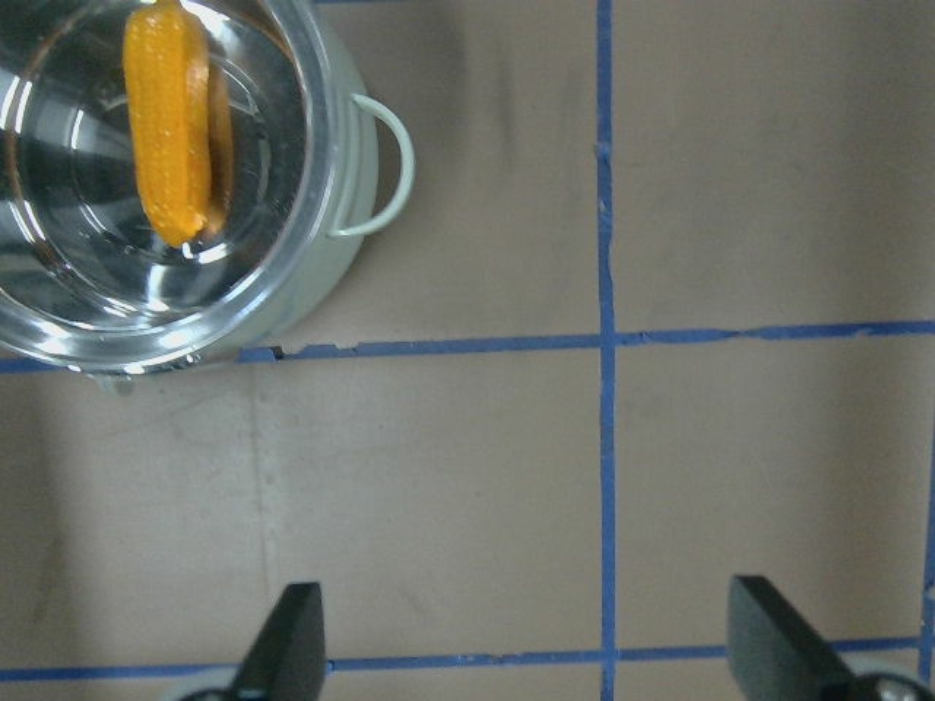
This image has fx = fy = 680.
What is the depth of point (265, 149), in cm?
42.2
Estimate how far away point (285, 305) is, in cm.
36.1
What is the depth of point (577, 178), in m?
0.458
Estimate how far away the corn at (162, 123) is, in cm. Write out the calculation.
True size ≈ 4.0 cm
Endpoints: (132, 127), (207, 118)
Size in the image = √((207 - 132)² + (127 - 118)²) = 76 px
Depth = focal length × true size / size in the image = 680 × 4.0 / 76 = 35.8 cm
